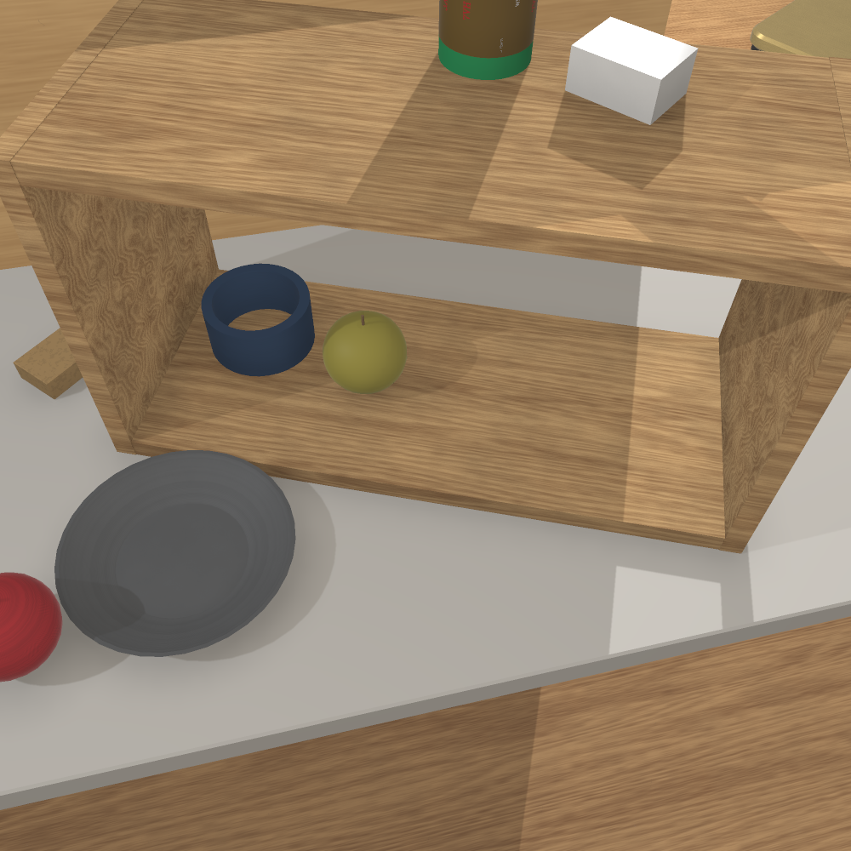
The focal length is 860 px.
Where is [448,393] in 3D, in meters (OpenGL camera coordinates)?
(0.020, 0.028, -0.746)

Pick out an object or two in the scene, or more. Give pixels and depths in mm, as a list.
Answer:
- plate [174, 553]: 661 mm

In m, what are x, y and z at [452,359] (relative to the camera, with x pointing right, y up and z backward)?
(0.024, 0.059, -0.771)

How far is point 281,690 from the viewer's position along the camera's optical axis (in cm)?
59.9

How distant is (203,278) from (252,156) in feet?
1.07

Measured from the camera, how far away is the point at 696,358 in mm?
775

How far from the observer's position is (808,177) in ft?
1.63

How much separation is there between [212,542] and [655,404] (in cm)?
38.7

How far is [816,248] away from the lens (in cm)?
45.7

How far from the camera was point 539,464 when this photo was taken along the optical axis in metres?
0.70

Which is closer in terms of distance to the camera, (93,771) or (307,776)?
(93,771)

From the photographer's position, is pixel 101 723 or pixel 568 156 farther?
pixel 101 723

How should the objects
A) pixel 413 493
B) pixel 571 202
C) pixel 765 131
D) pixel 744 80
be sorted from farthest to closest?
pixel 413 493, pixel 744 80, pixel 765 131, pixel 571 202

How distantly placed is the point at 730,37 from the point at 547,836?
7.769 feet

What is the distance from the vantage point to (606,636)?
0.63 metres

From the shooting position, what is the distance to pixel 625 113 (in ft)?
1.75

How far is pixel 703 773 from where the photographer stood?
4.155ft

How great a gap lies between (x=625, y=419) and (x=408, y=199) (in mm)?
331
